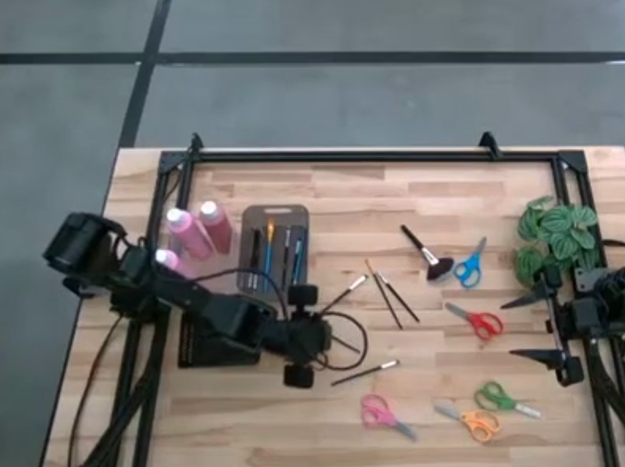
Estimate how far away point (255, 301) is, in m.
0.821
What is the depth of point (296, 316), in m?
0.935
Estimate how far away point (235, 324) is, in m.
0.782
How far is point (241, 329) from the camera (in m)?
0.789
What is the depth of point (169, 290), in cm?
71.0
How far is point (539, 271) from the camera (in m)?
0.825
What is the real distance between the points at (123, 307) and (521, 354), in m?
0.681
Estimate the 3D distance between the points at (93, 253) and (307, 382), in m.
0.422
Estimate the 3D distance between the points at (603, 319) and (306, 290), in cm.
50.1
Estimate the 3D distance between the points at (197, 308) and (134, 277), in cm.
10.9
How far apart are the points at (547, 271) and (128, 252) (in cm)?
62.5
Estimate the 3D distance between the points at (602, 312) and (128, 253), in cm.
70.5
